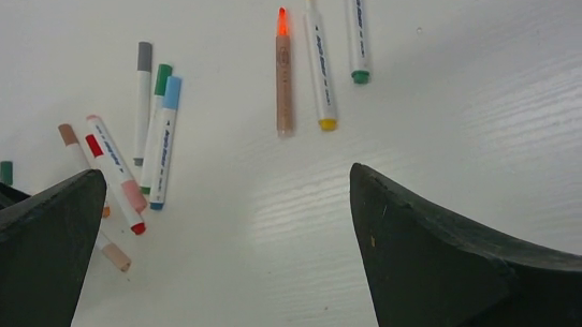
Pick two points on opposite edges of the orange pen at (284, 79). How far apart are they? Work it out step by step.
Physical span ≈ 10.4 cm
Endpoints: (284, 9), (284, 136)
Span in pixels = 136 − 9 = 127 px
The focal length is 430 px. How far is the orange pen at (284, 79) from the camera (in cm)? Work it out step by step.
Depth = focal length × physical span / span in pixels = 430 × 10.4 / 127 = 35.2 cm
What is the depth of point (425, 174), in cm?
27.2
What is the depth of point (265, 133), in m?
0.34
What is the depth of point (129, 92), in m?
0.43
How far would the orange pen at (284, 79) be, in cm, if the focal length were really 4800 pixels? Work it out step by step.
Depth = focal length × physical span / span in pixels = 4800 × 10.4 / 127 = 393.1 cm
